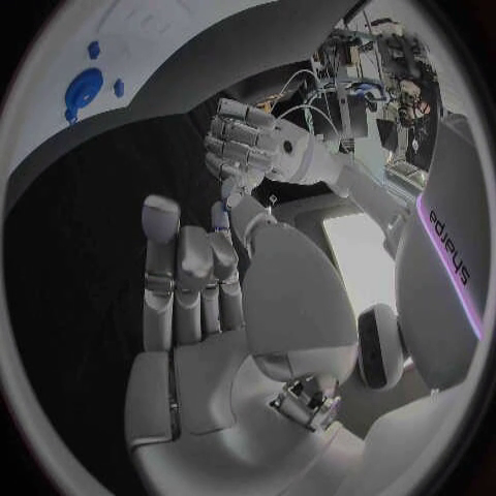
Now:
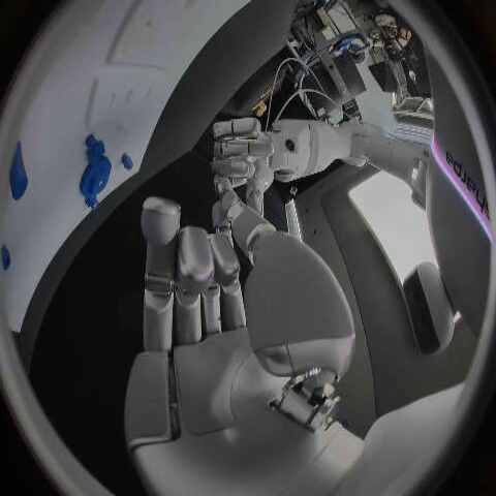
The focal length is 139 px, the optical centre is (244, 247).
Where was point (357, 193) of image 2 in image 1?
[330, 225]
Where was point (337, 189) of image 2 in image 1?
[313, 214]
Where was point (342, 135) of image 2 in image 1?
[334, 162]
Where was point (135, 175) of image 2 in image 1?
[123, 109]
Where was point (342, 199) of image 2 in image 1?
[316, 225]
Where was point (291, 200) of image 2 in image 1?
[268, 207]
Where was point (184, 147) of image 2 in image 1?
[180, 106]
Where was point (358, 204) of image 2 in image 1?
[328, 234]
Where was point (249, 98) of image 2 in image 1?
[257, 93]
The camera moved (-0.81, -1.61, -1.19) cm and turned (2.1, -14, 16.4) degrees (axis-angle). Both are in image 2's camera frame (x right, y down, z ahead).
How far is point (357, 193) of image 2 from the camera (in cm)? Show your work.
Same point in image 1: (330, 225)
Lens distortion: too large to triangulate
Depth by eye ≈ 148.0 cm
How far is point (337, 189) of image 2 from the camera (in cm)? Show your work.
Same point in image 1: (313, 214)
Lens distortion: too large to triangulate
Depth by eye ≈ 179.8 cm
